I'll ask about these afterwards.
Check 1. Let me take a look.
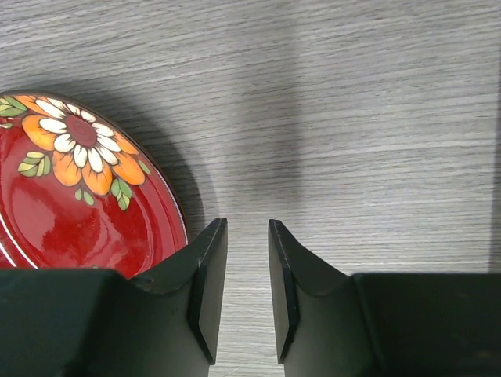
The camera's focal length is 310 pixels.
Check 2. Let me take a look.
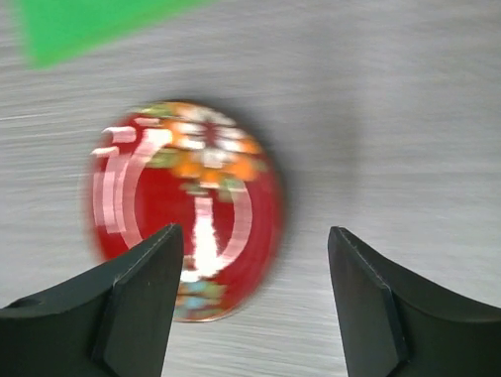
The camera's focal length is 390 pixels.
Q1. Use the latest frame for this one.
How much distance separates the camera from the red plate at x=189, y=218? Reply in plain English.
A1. The red plate at x=189, y=218 sits about 28.4 cm away.

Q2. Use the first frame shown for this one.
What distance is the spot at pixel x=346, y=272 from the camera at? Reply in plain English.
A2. Maybe 17.3 cm.

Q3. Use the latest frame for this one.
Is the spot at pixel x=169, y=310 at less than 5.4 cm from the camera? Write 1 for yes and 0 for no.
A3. 0

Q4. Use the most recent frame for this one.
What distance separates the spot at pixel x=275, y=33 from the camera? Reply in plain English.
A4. 25.2 cm, roughly.

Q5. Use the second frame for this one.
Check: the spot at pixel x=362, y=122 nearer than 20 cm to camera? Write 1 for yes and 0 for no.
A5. 0

